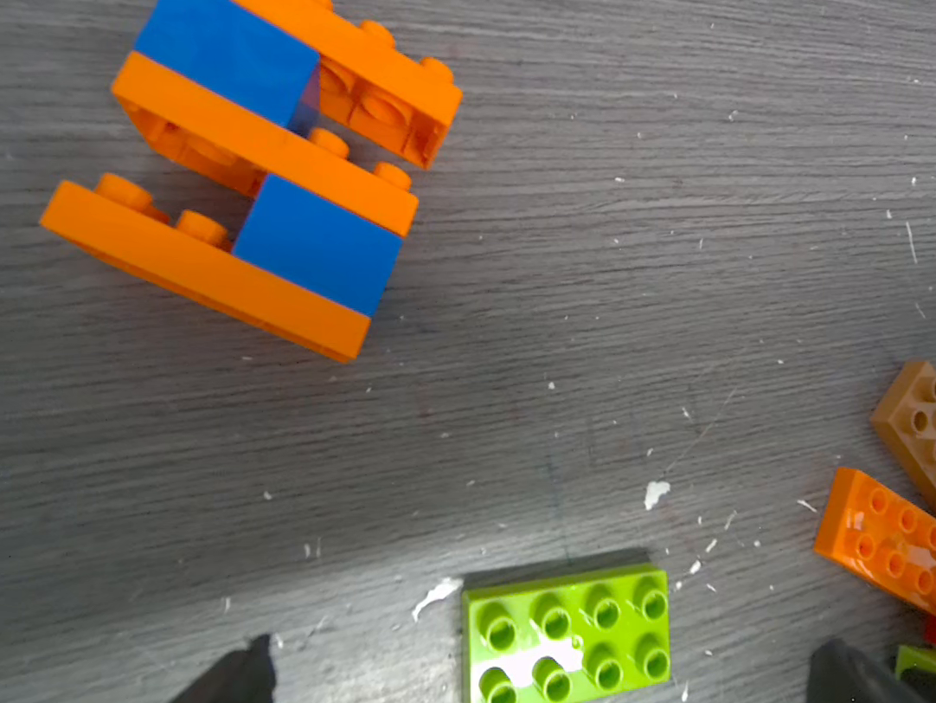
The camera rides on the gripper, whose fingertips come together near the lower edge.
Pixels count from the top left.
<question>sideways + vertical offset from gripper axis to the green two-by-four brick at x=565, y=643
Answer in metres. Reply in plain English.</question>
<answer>Shift 0.011 meters right and 0.055 meters down.</answer>
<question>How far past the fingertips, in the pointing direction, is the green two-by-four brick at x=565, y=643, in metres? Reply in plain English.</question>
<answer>Roughly 0.052 meters ahead of the tips.</answer>
